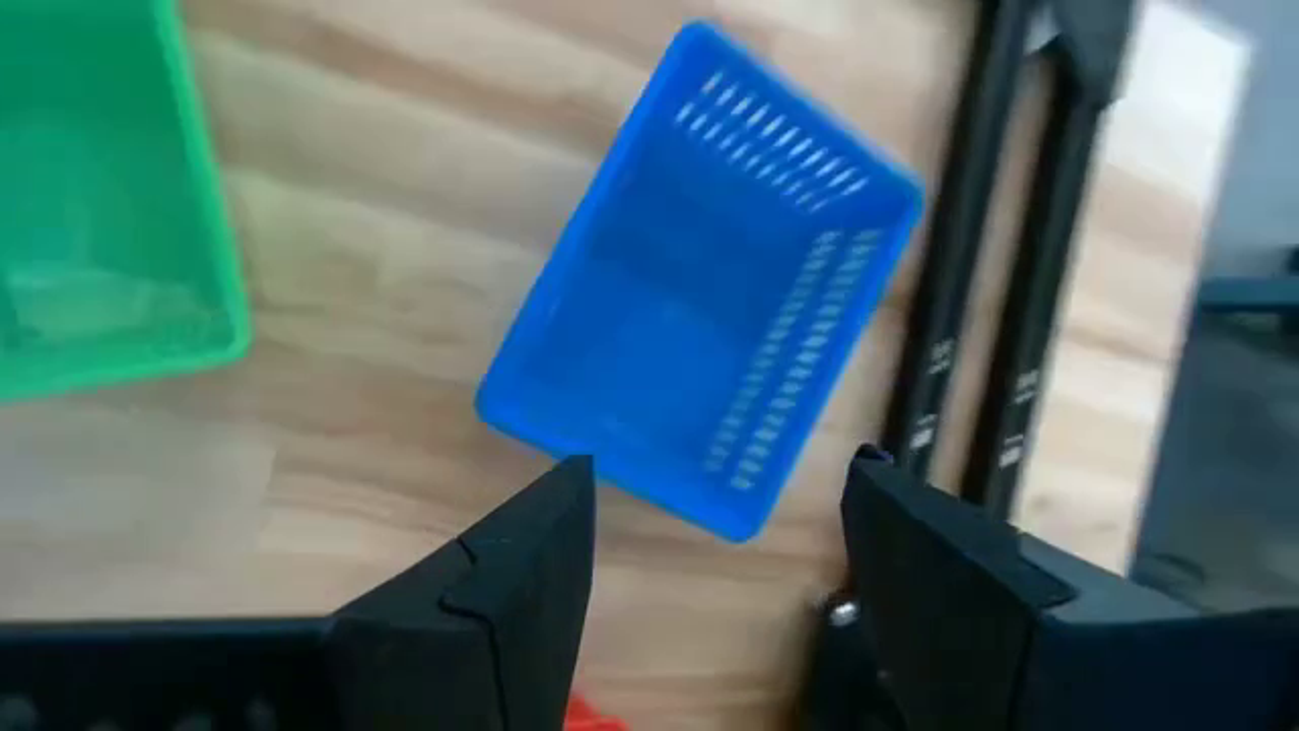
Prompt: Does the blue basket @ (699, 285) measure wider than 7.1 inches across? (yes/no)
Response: no

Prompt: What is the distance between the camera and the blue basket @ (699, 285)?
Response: about 29.3 centimetres

